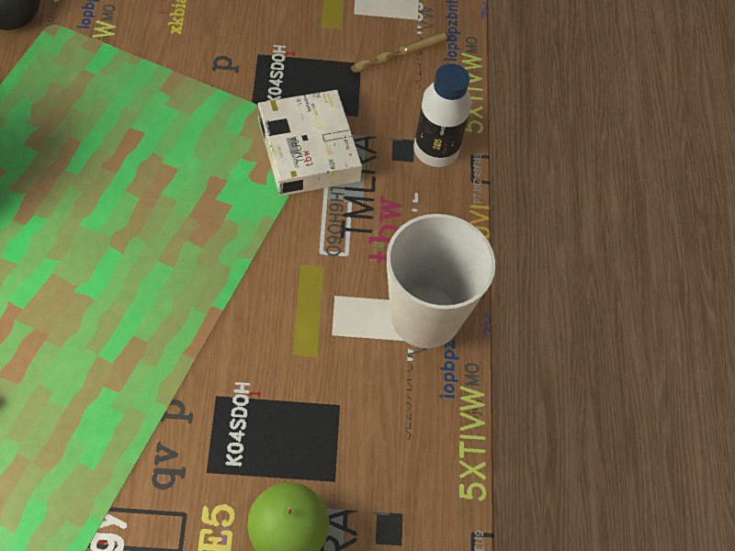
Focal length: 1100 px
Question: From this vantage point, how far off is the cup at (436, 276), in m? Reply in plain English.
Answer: The range from the camera to the cup at (436, 276) is 0.957 metres.

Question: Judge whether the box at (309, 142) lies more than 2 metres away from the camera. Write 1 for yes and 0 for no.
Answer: 0

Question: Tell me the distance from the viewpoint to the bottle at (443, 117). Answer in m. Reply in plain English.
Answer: The bottle at (443, 117) sits 0.974 metres from the camera.

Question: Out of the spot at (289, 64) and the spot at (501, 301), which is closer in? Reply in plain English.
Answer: In the depth comparison of the spot at (289, 64) and the spot at (501, 301), the closer one is the spot at (289, 64).

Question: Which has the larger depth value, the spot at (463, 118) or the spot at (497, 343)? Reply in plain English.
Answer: Depth comparison of the spot at (463, 118) and the spot at (497, 343): the farther is the spot at (497, 343).

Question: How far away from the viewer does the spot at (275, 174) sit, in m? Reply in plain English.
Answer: The spot at (275, 174) sits 1.008 metres from the camera.

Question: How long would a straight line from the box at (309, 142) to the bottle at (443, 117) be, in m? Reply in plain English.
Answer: A straight line from the box at (309, 142) to the bottle at (443, 117) would be 0.126 metres long.

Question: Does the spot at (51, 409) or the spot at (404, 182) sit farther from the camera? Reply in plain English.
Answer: Checking the spot at (51, 409) against the spot at (404, 182), the farther from the camera turns out to be the spot at (404, 182).

